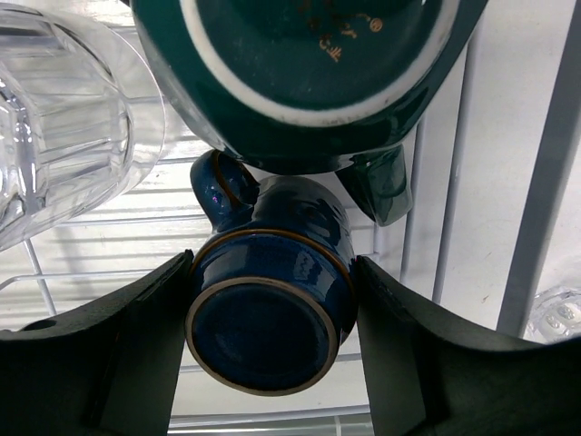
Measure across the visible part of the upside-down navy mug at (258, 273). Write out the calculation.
Physical size ≈ 5.3 cm
Edges: (193, 271), (352, 277)
Apparent size = √((352 − 193)² + (277 − 271)²) = 159 px
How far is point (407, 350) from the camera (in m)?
0.08
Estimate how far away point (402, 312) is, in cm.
8.7
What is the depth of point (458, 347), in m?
0.06
